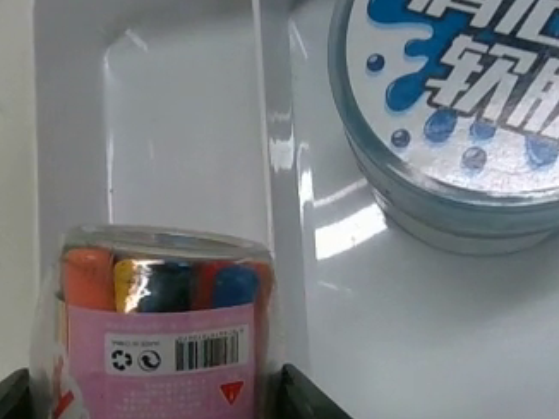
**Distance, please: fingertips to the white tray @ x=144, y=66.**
11.4 centimetres.

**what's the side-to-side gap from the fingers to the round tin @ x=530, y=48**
6.5 centimetres right.

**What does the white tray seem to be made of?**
It seems to be made of smooth, glossy plastic.

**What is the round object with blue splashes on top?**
A round lidded container

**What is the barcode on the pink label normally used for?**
Scanning to identify the product

